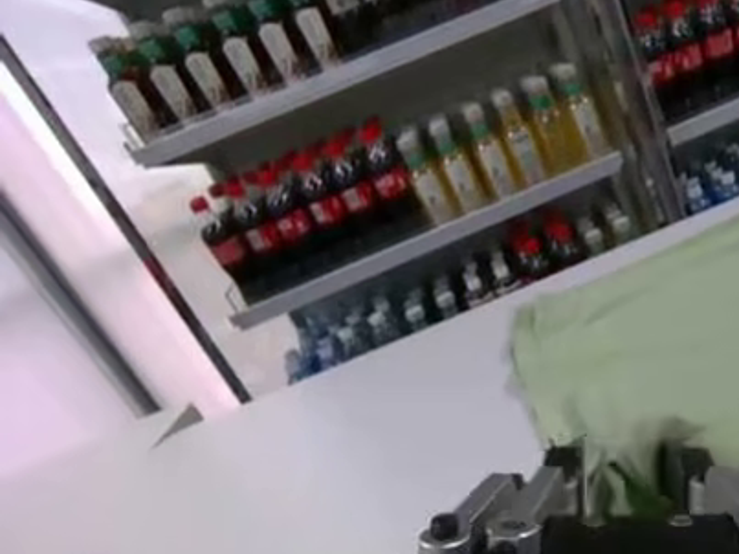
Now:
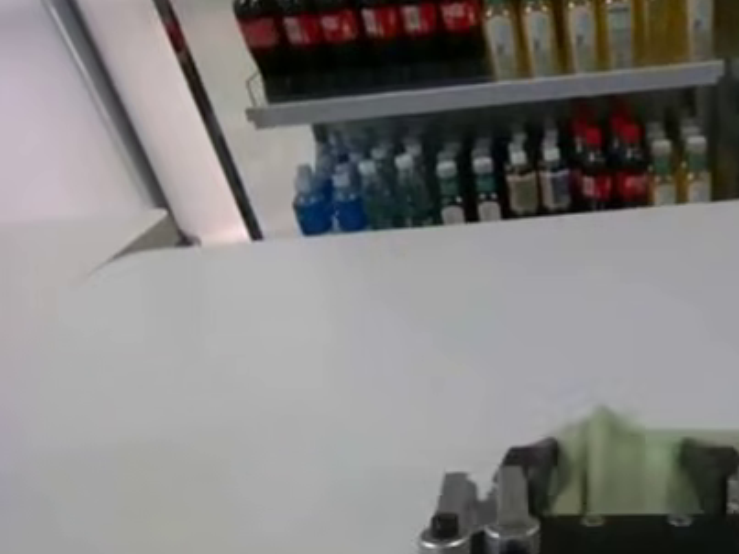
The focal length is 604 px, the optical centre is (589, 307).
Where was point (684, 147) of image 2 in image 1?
[612, 229]
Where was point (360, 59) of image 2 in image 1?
[317, 245]
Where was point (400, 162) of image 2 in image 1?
[373, 320]
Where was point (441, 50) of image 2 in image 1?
[382, 216]
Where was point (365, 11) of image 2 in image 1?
[312, 206]
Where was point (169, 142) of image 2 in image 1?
[165, 372]
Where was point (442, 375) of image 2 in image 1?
[423, 428]
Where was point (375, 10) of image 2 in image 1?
[320, 202]
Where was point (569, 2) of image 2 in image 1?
[478, 146]
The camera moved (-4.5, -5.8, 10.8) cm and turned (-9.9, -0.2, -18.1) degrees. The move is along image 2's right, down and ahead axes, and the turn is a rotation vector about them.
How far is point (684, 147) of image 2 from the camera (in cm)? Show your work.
Match in image 1: (612, 229)
Lens distortion: small
With the camera's turn undone = (612, 229) rotated by (9.9, 0.2, 18.1) degrees = (656, 133)
Disparity in x = 656 − 684 = -28 px
Pixels from centre = 656 − 589 = 67 px
Depth = (focal length × move right − pixels from centre × move ahead) / disparity = (604 × (-4.5) − 67 × 10.8) / (-28) = (-2718 − 723.6) / (-28) = -3441.6 / (-28) = 122.9 cm
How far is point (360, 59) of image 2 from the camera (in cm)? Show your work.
Match in image 1: (317, 245)
Lens distortion: small
With the camera's turn undone = (317, 245) rotated by (9.9, 0.2, 18.1) degrees = (358, 52)
Disparity in y = 52 − 59 = -7 px, too small to triangulate
Depth by eye ≈ 108.8 cm
